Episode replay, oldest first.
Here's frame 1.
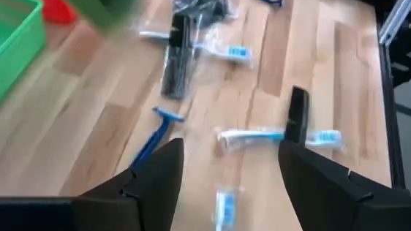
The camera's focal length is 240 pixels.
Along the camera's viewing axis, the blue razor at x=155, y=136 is 11 inches out.
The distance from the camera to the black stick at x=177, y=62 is 13 inches.
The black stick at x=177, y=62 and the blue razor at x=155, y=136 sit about 4 inches from each other.
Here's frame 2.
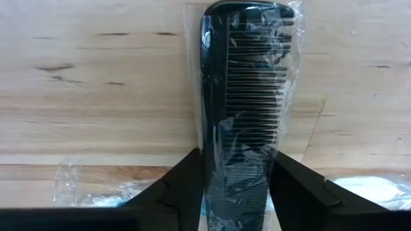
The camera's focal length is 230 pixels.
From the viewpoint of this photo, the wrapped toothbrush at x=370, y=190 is 5 inches away.
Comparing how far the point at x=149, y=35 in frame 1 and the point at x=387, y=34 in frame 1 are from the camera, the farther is the point at x=387, y=34 in frame 1.
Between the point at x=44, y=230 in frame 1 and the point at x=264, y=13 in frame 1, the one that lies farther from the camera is the point at x=264, y=13 in frame 1.
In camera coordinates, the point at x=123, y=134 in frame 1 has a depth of 11 inches.
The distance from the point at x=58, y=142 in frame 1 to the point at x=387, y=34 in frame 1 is 23 inches.
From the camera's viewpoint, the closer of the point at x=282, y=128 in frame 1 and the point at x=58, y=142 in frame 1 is the point at x=58, y=142 in frame 1.
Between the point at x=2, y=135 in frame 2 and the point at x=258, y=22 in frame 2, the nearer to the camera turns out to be the point at x=258, y=22 in frame 2.
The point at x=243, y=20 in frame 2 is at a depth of 3 inches.
